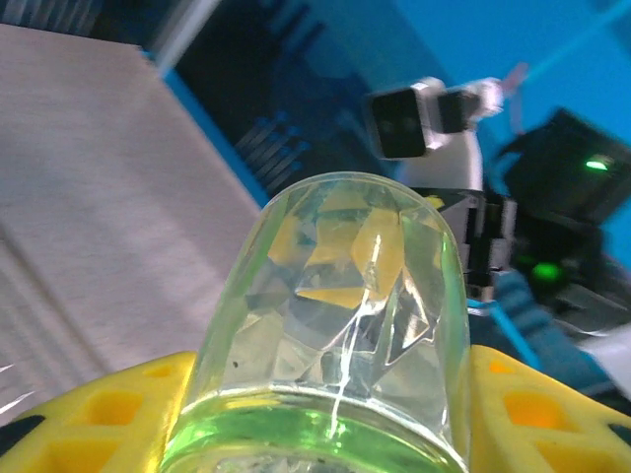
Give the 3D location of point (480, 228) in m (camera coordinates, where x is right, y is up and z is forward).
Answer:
(0.088, 0.004, 0.203)

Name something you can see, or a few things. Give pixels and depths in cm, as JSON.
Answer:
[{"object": "green cup", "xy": [335, 315], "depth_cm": 7.7}]

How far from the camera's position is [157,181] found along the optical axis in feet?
1.963

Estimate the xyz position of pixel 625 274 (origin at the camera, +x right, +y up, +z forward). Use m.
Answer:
(0.222, -0.028, 0.272)

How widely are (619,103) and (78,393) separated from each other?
27.66 inches

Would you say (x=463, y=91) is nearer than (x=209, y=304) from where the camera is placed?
Yes

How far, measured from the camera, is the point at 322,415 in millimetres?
62

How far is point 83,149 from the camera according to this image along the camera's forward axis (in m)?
0.530

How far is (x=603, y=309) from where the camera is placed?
267mm

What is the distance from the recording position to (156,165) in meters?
0.617

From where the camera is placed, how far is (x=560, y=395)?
0.068 meters

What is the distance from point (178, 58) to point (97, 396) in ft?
2.894

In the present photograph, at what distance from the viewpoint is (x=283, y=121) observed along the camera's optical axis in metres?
0.759

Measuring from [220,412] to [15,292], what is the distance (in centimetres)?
42.1

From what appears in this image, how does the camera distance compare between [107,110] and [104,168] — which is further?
[107,110]

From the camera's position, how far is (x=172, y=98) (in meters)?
0.748

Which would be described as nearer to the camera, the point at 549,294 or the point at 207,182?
the point at 549,294

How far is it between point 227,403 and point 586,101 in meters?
0.675
